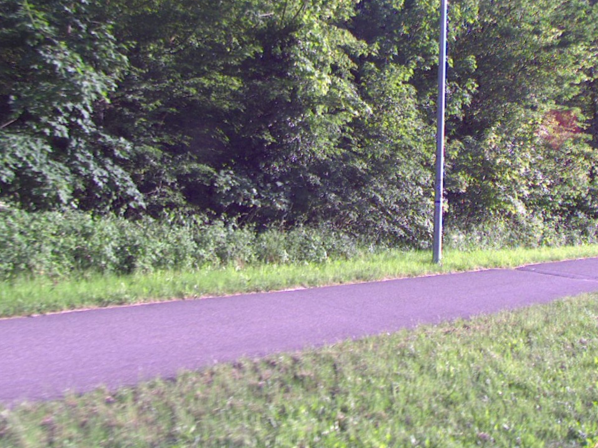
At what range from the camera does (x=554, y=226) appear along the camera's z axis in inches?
858

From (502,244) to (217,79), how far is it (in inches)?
352

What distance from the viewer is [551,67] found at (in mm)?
25355

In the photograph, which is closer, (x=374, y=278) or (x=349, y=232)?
(x=374, y=278)

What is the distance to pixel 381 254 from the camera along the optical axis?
13829 mm

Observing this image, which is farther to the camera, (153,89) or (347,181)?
(347,181)

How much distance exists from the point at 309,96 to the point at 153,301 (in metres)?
6.32

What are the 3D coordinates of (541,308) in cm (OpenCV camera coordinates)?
(337, 113, 891)

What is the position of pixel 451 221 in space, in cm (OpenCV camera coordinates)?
(403, -6, 1677)

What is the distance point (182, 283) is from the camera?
8.91 m

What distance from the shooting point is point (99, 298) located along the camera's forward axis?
25.5 ft

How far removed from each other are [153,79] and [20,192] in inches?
180

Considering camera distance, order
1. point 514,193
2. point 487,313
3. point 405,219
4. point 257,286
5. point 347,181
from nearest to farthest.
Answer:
point 487,313 → point 257,286 → point 405,219 → point 347,181 → point 514,193

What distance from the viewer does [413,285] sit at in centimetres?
1099

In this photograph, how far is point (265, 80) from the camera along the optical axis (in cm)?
1241

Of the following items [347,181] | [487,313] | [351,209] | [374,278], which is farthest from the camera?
[347,181]

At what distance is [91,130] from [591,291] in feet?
30.4

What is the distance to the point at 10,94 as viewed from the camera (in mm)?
9949

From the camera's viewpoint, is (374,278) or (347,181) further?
(347,181)

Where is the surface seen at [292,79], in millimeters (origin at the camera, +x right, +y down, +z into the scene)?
(-142, -2693, 11859)

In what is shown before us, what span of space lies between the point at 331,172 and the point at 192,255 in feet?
14.4

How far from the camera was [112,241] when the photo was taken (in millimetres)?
9628

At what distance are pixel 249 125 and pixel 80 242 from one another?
4642 millimetres
